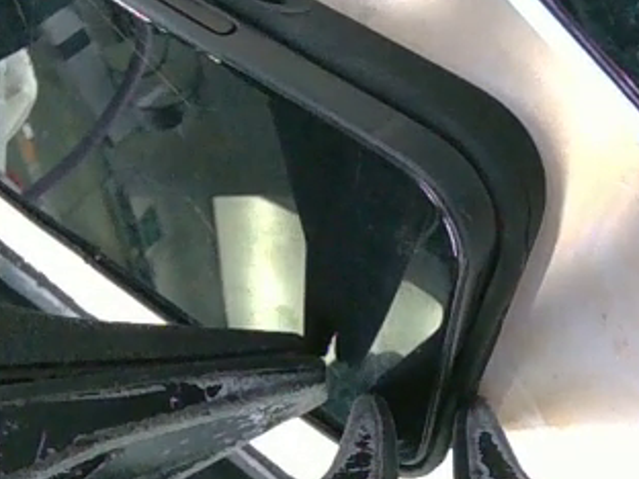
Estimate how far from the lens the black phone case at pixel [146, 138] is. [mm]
141
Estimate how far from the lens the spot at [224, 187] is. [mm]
134
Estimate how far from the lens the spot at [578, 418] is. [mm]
131
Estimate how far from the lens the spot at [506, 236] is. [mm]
109
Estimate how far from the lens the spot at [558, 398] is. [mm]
132
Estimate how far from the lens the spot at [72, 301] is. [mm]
228
